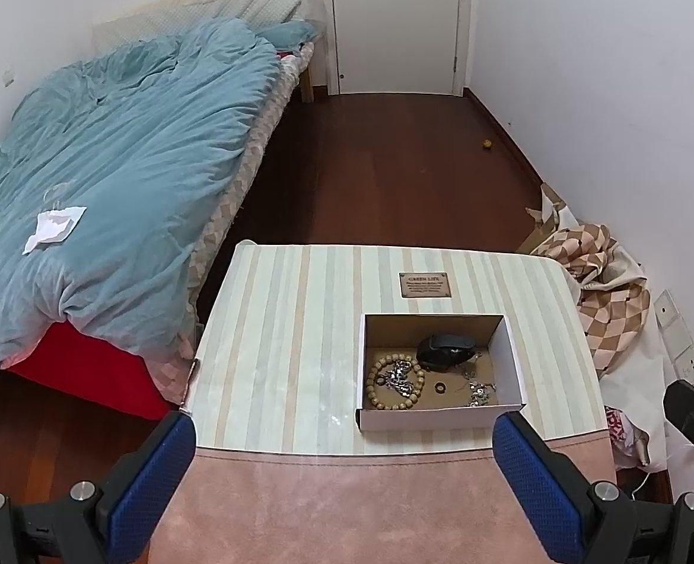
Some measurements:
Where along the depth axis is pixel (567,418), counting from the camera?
38.5 cm

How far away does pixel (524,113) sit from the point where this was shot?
146.0 cm

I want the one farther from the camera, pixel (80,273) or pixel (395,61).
pixel (395,61)

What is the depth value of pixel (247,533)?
31.6 cm

